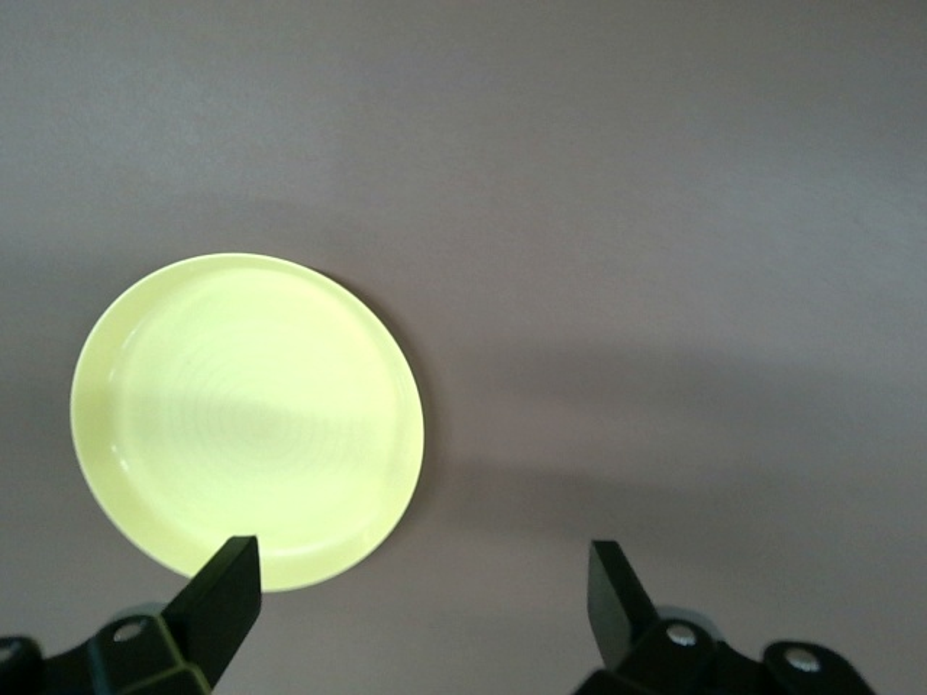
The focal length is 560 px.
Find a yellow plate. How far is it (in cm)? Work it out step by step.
Position in the image: (246, 404)
Edge pixels: (72, 385), (422, 453)
Size in pixels = √((422 - 72)² + (453 - 385)²) = 357 px
Real size ≈ 18.7 cm
Depth = focal length × real size / size in pixels = 560 × 18.7 / 357 = 29.3 cm
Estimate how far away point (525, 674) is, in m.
0.337
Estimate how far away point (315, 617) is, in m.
0.332
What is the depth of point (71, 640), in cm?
33.4
